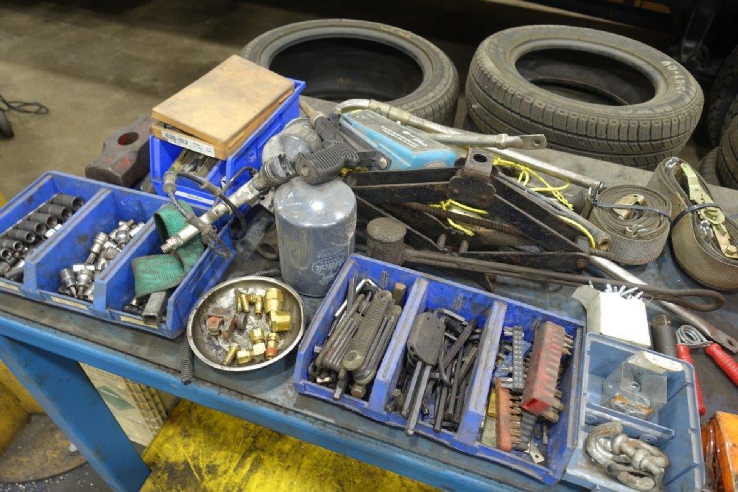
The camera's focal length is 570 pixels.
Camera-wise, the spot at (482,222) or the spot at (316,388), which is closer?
The spot at (316,388).

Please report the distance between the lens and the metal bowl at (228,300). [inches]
About 28.3in.

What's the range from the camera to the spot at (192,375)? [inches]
About 25.9in.

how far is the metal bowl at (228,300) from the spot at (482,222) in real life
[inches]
About 13.7in.

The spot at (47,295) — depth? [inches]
About 27.5in.

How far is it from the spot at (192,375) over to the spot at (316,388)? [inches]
About 5.8in.

